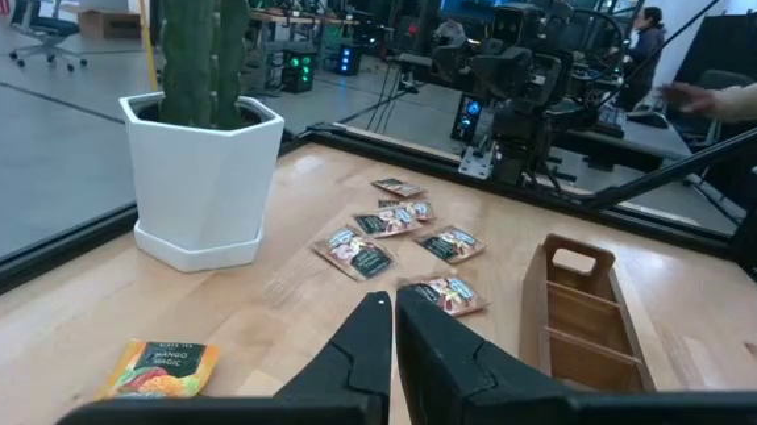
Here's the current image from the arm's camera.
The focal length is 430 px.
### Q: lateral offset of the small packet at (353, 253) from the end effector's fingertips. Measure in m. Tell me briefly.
Around 0.008 m to the left.

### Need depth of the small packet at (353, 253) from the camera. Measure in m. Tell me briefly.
That's 0.475 m.

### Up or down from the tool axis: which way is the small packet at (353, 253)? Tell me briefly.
Shift down.

